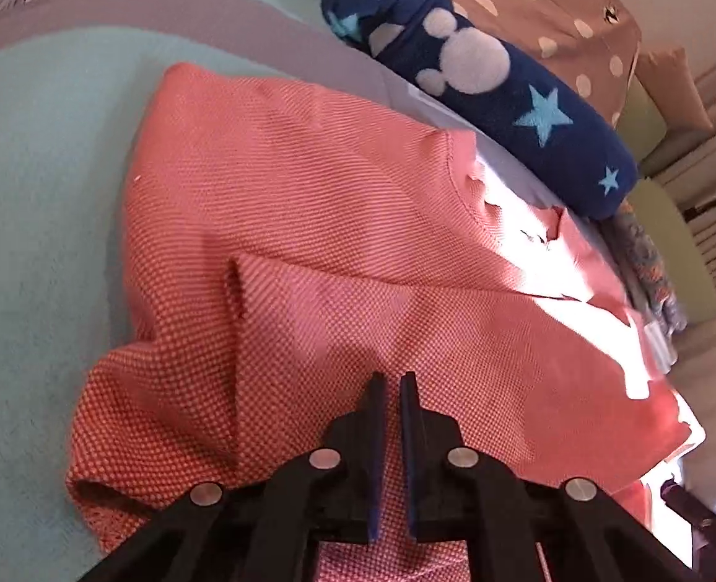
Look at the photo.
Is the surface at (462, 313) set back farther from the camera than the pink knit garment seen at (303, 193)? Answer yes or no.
Yes

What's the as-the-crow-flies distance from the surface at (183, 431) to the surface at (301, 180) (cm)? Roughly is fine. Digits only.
9

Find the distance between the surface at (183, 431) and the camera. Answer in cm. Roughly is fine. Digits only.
8

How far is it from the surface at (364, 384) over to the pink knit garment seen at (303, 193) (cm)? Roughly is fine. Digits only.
7

